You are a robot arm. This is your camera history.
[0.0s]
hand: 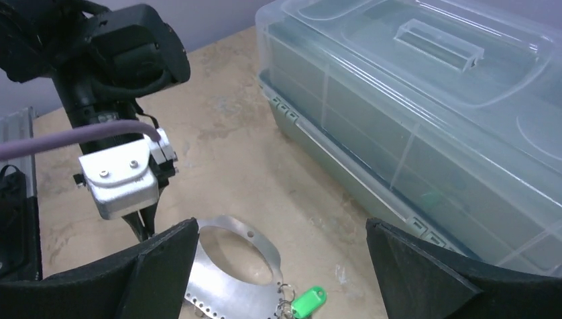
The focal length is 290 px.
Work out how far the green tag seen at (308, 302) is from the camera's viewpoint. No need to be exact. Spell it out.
thirty-five centimetres
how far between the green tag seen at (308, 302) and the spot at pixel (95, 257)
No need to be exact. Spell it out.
thirty-one centimetres
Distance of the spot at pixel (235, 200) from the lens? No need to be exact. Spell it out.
forty-five centimetres
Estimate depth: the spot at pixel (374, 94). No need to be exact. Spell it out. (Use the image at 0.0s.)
twenty-six centimetres
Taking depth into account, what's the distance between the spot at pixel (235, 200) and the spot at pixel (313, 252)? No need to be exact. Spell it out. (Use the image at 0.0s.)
fourteen centimetres
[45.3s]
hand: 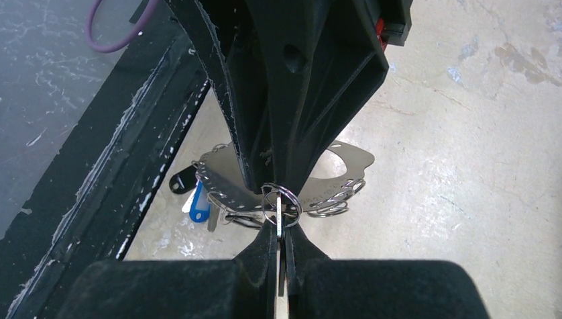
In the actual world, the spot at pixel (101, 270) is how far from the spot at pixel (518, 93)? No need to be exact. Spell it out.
thirty-nine centimetres
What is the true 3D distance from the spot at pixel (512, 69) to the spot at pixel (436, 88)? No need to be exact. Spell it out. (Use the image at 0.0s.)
seven centimetres
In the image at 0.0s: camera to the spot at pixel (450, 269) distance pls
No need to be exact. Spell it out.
eight centimetres
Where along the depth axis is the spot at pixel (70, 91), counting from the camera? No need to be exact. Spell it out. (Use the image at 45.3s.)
thirty-two centimetres
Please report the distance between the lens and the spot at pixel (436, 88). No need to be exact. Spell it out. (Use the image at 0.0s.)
twenty-four centimetres
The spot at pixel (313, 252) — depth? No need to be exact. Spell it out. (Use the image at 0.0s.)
thirty-nine centimetres
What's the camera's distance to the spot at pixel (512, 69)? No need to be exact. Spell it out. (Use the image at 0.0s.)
twenty-four centimetres
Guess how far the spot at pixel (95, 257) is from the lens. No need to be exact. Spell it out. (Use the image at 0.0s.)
forty-two centimetres
